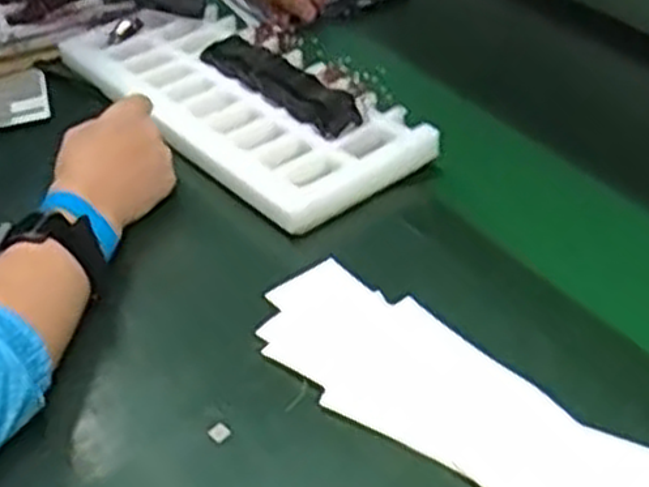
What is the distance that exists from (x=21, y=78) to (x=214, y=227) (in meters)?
0.314

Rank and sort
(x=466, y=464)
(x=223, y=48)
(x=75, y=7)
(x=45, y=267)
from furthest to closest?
(x=75, y=7) > (x=223, y=48) > (x=45, y=267) > (x=466, y=464)

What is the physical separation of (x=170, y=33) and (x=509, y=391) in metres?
0.523

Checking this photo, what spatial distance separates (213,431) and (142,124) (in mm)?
271

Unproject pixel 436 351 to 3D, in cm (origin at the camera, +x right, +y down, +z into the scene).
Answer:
(7.0, 6.7, 61.3)

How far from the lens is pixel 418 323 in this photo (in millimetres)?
630

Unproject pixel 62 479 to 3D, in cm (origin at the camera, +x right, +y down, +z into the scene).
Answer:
(-15.1, 13.6, 55.4)

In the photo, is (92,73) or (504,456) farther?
(92,73)

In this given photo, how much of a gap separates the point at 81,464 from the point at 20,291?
0.118m

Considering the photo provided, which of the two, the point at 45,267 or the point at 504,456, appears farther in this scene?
the point at 45,267

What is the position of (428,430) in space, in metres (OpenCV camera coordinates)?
(0.059, 0.107, 0.564)

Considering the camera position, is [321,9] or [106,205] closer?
[106,205]

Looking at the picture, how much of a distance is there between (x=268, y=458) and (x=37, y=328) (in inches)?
6.57

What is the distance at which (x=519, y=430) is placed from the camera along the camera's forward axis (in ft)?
1.866

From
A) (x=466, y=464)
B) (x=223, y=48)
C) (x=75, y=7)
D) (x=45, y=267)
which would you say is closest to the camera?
(x=466, y=464)

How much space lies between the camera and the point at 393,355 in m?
0.608

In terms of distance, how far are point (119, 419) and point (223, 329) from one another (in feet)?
0.306

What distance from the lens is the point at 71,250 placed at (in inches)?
25.33

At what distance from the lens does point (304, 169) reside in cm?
74.1

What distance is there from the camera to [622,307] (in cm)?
67.3

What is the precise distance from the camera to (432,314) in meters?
0.636

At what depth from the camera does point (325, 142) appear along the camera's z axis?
2.529 feet

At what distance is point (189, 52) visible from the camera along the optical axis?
0.902 meters
